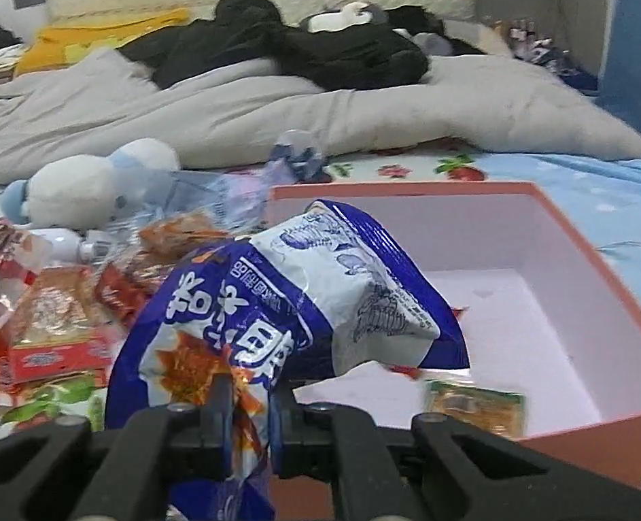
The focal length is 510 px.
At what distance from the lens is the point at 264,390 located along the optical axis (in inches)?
5.14

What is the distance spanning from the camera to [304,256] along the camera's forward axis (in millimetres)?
160

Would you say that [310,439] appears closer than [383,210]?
Yes

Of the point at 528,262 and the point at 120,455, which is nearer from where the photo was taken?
the point at 120,455

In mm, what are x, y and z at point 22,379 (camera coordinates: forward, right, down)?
(422, -289, 119)

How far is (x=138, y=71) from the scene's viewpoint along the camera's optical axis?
1131 mm

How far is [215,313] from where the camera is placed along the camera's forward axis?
0.489 ft

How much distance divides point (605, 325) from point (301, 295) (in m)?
0.38

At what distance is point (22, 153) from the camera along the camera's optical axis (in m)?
0.79

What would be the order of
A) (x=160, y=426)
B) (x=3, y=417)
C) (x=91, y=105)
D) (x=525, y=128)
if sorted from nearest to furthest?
(x=160, y=426)
(x=3, y=417)
(x=525, y=128)
(x=91, y=105)

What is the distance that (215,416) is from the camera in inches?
3.89

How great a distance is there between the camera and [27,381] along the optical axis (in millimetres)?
430

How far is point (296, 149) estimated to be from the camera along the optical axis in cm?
67.8

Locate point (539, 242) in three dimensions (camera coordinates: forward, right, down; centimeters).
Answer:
(54.3, 25.3, -2.1)

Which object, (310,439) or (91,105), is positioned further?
(91,105)

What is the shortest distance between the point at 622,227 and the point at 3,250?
2.620 feet

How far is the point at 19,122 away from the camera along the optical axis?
94.8 cm

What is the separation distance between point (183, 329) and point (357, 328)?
0.174ft

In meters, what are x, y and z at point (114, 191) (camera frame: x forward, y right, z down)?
(0.631, -0.273, -0.094)

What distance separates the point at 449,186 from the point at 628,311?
9.84 inches

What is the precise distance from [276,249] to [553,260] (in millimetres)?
444

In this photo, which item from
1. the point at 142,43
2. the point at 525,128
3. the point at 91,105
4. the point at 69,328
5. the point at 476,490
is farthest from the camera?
the point at 142,43

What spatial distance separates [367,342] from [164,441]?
0.09m
